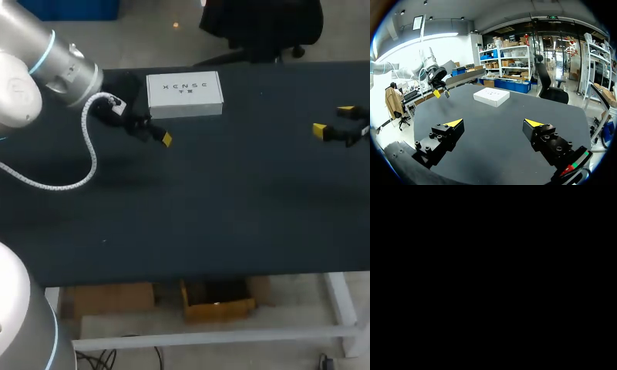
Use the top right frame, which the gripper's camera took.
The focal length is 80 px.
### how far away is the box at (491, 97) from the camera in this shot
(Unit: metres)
approximately 0.472 metres

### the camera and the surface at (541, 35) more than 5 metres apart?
no

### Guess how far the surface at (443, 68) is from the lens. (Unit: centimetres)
approximately 36.2 centimetres

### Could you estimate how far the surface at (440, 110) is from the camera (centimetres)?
approximately 44.2 centimetres

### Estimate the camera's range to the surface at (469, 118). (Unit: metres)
approximately 0.365 metres

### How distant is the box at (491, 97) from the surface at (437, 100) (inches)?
approximately 20.7 inches

